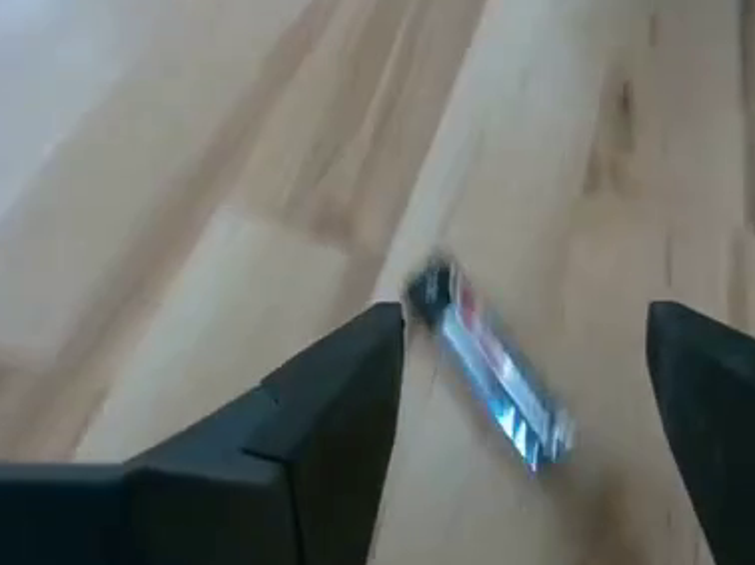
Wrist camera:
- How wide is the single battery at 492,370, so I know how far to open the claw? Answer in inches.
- Roughly 0.6 inches
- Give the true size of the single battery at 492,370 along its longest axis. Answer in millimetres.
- Roughly 54 millimetres
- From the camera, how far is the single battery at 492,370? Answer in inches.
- Roughly 5.8 inches
